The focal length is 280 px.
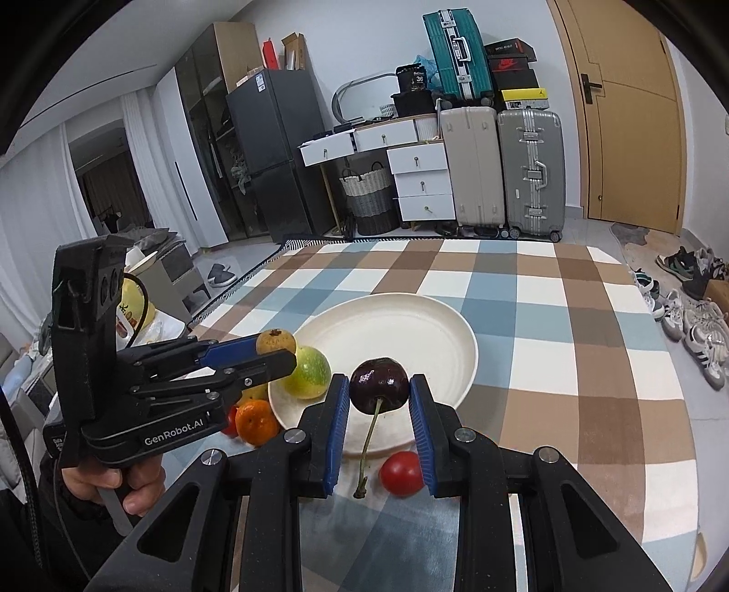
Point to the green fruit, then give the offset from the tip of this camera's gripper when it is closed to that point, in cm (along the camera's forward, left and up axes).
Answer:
(307, 373), offset (10.0, 6.1, -1.2)

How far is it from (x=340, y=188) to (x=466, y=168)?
103.6 cm

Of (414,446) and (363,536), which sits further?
(414,446)

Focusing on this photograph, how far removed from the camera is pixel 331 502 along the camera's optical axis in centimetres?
17.0

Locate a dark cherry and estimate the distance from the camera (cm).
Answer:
[379, 386], 11.7 cm

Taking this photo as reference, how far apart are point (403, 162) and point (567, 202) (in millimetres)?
1194

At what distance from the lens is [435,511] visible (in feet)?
0.49

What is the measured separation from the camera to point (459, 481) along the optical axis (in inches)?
2.56

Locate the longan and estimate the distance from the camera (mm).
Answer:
(274,342), 183 mm

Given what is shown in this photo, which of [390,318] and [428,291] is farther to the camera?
[428,291]

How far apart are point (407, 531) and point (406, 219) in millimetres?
1739

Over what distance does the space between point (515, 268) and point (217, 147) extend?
2.85 metres

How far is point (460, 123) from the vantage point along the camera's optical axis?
116.9 centimetres

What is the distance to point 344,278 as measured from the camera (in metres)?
0.45

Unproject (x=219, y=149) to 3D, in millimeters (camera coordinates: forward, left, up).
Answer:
(2016, 1524, 1597)

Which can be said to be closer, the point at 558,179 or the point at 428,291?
the point at 428,291

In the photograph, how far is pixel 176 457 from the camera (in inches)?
8.50

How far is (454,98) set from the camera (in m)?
1.13

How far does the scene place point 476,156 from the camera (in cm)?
125.6

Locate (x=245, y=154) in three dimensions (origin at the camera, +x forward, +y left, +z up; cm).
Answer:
(184.5, 109.9, 133.9)
